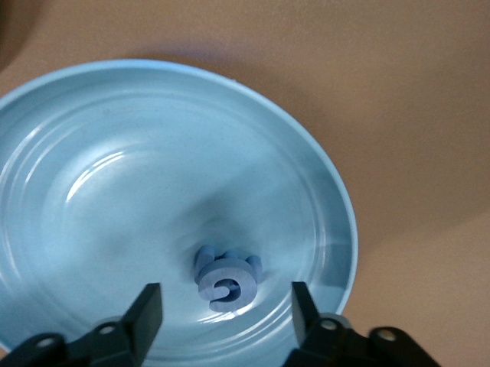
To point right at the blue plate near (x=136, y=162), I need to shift 1.7 inches to the left and 2.8 inches up.
